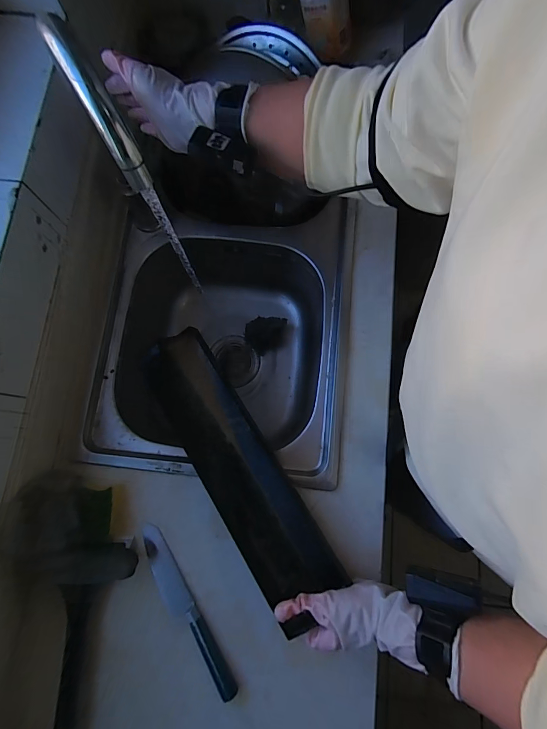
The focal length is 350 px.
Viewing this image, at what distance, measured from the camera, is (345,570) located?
0.44 meters

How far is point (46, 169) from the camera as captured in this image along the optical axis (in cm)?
47.4

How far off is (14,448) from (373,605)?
0.47 m

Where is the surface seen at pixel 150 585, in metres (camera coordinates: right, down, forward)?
(-0.168, 0.302, 0.481)

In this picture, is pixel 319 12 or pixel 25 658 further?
pixel 319 12

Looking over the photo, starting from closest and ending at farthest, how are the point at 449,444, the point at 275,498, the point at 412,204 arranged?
the point at 449,444 < the point at 412,204 < the point at 275,498

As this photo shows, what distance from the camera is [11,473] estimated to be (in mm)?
442

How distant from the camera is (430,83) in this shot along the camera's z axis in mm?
246

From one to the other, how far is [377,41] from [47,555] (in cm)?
98.9

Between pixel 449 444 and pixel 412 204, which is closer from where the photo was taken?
pixel 449 444

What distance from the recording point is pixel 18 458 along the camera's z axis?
1.464 ft

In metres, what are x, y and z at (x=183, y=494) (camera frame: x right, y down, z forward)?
(-0.132, 0.191, 0.520)

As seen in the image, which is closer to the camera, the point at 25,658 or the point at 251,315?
the point at 25,658

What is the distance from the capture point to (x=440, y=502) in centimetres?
33.5

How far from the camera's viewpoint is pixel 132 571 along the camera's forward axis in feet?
1.57

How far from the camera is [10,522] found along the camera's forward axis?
0.44 metres

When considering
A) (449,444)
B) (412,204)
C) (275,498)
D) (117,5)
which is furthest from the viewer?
(117,5)

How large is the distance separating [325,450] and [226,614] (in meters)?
0.26

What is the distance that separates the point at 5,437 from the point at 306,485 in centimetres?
39.1

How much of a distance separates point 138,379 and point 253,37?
23.32 inches

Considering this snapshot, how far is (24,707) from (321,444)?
1.754 feet

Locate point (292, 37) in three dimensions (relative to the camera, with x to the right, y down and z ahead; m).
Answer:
(0.029, -0.518, 0.557)

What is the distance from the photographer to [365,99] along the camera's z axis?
32.1 cm
